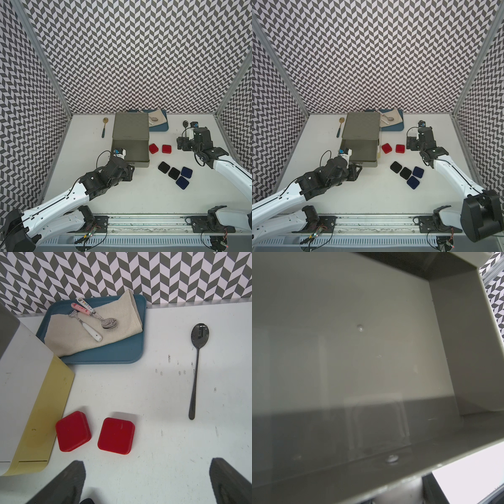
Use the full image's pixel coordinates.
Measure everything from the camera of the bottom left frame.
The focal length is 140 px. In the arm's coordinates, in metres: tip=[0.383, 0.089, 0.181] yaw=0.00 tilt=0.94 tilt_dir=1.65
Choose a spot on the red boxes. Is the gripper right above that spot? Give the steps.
Red boxes: at (115, 435)
Spot straight below the gripper: (152, 462)
Gap right in the picture ≈ -0.065 m
Gap up in the picture ≈ 0.040 m
Picture right, in the arm's axes = (cos(yaw), sin(yaw)) = (cos(0.00), sin(0.00)) = (1.000, 0.000)
Picture up, in the arm's axes = (-sin(yaw), cos(yaw)) = (0.000, 1.000)
Move = gap right × picture right + gap up × picture up = -0.065 × (1.000, 0.000) + 0.040 × (0.000, 1.000) = (-0.065, 0.040) m
New position = tip + move = (0.383, 0.089) + (-0.065, 0.040) = (0.318, 0.129) m
Length of the move = √((-0.065)² + 0.040²) = 0.076 m
Lined up (within 0.02 m)? 0.076 ≥ 0.02, so no
